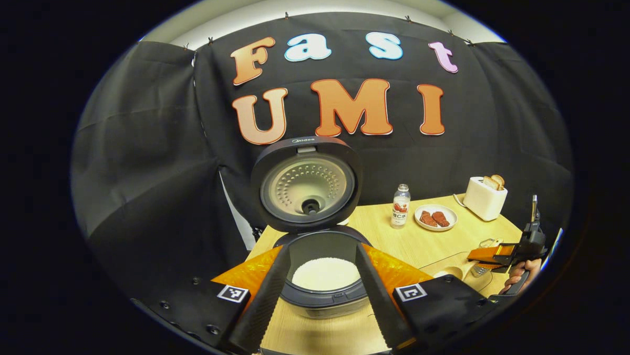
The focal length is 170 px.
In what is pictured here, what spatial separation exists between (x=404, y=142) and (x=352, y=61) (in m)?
0.497

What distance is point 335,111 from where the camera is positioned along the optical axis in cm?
68.0

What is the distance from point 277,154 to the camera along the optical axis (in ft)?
0.913

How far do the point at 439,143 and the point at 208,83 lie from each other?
1326mm

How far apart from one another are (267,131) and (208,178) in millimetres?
460

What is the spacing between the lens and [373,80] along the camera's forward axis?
59.5cm

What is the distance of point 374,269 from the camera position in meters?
0.092

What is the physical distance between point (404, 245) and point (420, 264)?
11.8cm

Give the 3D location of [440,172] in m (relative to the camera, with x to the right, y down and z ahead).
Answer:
(0.676, -0.031, 0.728)

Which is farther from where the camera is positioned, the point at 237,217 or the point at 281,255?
the point at 237,217

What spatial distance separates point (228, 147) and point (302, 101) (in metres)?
0.519

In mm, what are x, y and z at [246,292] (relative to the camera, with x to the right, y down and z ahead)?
(-37, 69, 63)

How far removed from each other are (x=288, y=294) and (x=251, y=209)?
3.009ft

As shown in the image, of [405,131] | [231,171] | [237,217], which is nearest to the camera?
[405,131]

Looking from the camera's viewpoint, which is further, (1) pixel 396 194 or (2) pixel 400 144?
(2) pixel 400 144

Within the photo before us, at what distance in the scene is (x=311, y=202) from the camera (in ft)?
1.235

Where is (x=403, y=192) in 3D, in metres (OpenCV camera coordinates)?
(0.321, 0.061, 0.551)

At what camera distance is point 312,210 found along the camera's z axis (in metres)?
0.380

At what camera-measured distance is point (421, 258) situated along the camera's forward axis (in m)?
0.390

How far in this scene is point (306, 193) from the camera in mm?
368

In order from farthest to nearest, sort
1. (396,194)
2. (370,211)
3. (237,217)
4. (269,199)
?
(237,217)
(370,211)
(396,194)
(269,199)

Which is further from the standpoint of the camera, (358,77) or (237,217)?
(237,217)

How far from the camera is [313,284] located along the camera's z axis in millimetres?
335
